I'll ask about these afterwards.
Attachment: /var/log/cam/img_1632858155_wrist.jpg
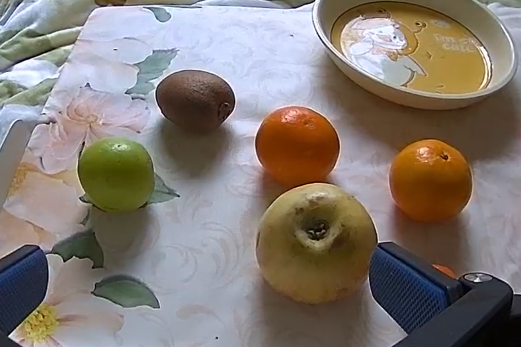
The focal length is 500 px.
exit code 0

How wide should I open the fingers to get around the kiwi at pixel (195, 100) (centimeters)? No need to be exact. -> 5 cm
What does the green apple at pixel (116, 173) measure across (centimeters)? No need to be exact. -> 5 cm
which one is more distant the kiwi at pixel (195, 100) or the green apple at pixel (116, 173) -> The kiwi
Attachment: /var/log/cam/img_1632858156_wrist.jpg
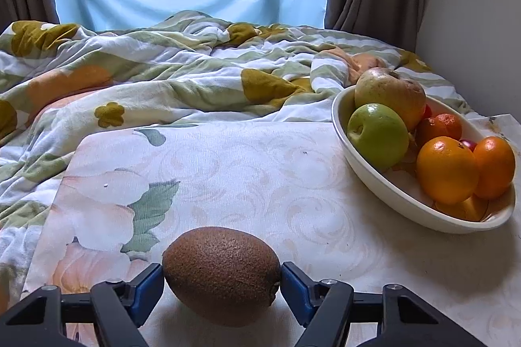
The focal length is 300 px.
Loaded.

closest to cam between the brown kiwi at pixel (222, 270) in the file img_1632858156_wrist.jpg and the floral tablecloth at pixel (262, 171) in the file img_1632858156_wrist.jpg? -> The brown kiwi
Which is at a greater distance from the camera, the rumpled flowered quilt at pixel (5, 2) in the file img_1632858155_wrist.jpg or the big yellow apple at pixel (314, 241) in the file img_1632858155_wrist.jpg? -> The rumpled flowered quilt
